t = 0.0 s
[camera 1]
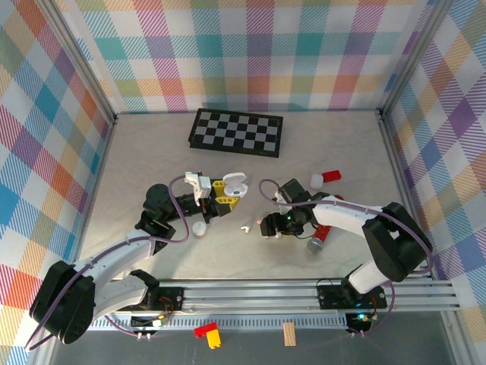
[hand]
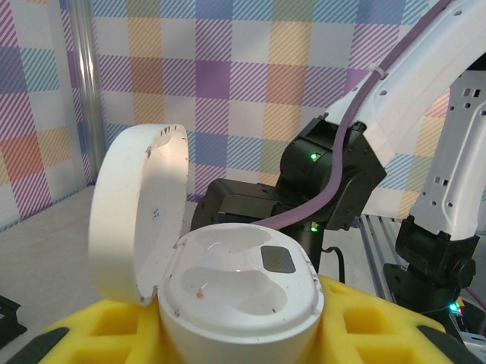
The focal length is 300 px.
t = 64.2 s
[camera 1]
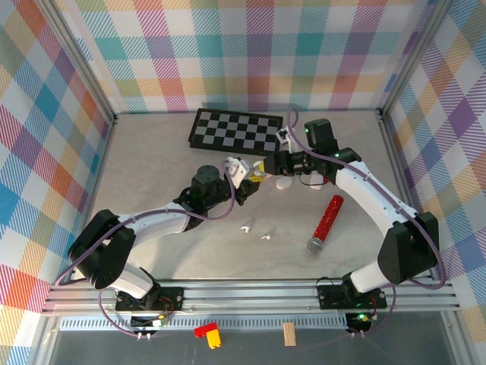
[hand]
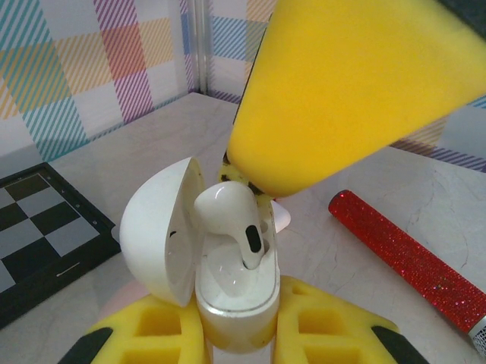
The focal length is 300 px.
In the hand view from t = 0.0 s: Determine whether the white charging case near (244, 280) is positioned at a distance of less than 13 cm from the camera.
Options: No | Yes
Yes
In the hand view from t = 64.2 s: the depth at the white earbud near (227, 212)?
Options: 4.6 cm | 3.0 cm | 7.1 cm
7.1 cm
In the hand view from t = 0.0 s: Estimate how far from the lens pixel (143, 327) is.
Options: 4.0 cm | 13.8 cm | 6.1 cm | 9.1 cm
6.1 cm
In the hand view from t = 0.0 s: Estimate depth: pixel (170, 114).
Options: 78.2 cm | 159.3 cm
78.2 cm
